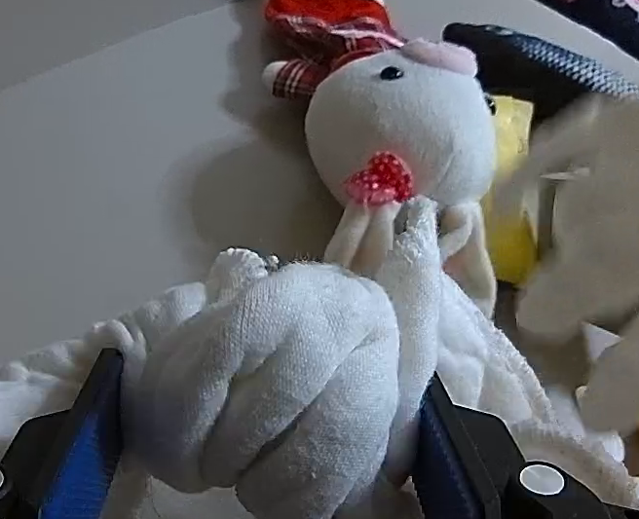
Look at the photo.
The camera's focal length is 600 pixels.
> Which is nearer to the camera, would you say: pixel (516, 193) or pixel (631, 1)?
Pixel (516, 193) is closer.
> Which is nearer to the camera, would you say: pixel (520, 506) or pixel (424, 11)?
Pixel (520, 506) is closer.
> Which is nearer to the camera, would you say: pixel (364, 315) or pixel (530, 183)?
Pixel (364, 315) is closer.
> how far is it pixel (424, 11) to pixel (533, 10)
A rough figure will do.
Just about 13 cm.
> Distance from pixel (631, 1) to pixel (520, 506)? A rough figure will do.
They're about 66 cm apart.
> What is the distance between pixel (516, 193) and pixel (364, 315), measured point to point? A rough figure will do.
About 11 cm, straight-line.
